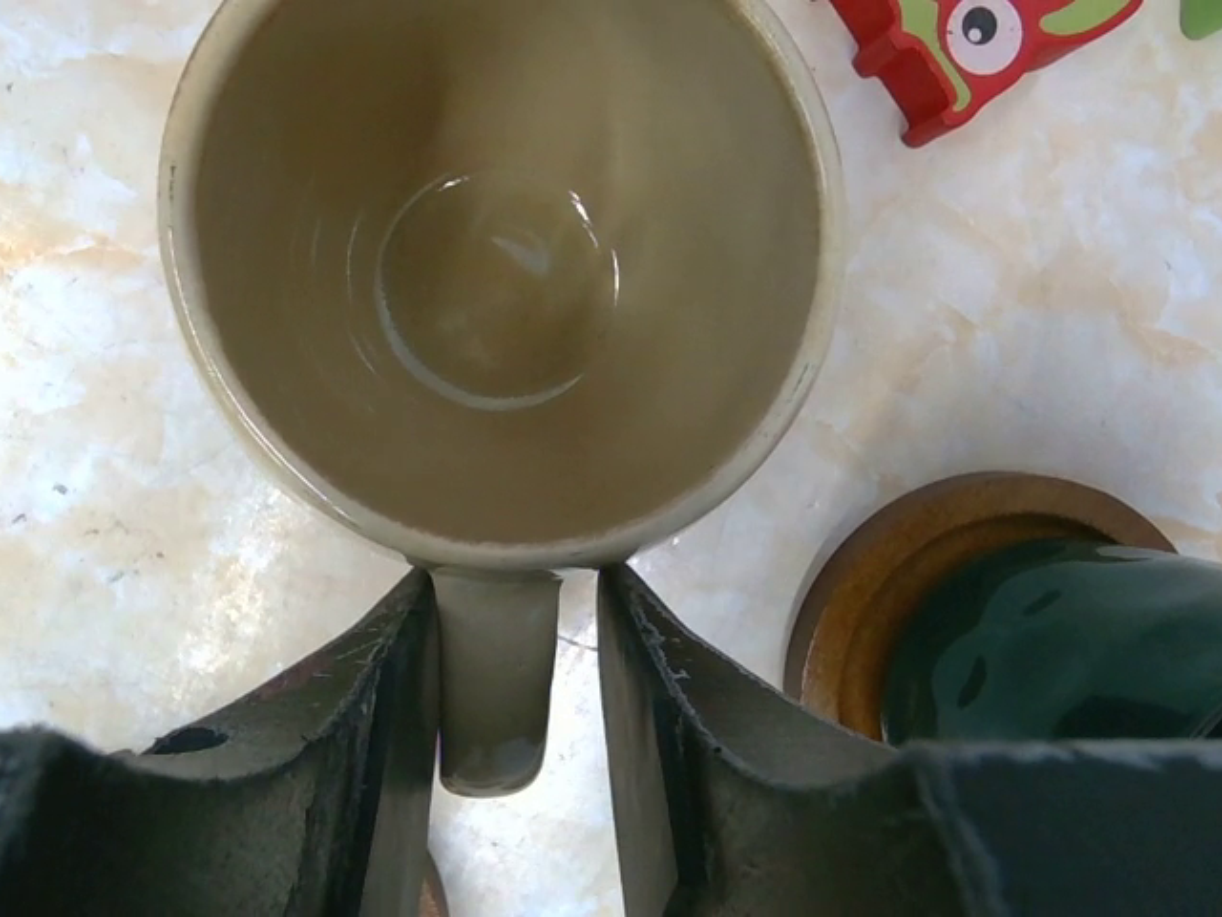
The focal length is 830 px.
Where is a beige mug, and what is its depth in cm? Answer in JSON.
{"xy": [501, 287], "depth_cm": 18.1}
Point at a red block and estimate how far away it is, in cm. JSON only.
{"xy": [974, 48], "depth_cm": 18.1}
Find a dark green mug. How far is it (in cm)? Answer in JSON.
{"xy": [1110, 650], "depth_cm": 14.4}
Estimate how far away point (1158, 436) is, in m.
0.213
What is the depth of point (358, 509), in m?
0.120
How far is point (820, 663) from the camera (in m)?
0.203
